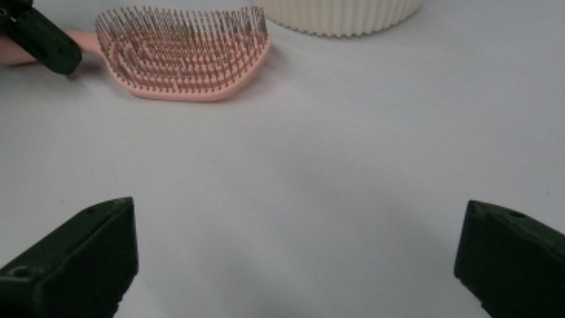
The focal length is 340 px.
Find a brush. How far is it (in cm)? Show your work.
Position in the image: (187, 51)
Endpoints: (102, 55), (268, 53)
Apparent span = sqrt((268 - 102)^2 + (55 - 53)^2) = 166 px
Actual span: about 11.7 cm
Depth = focal length * actual span / apparent span = 340 * 11.7 / 166 = 24.0 cm
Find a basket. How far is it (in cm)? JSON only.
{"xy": [340, 14], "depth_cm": 22.7}
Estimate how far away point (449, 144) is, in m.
0.179
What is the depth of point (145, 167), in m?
0.196
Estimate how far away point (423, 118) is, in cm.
19.2
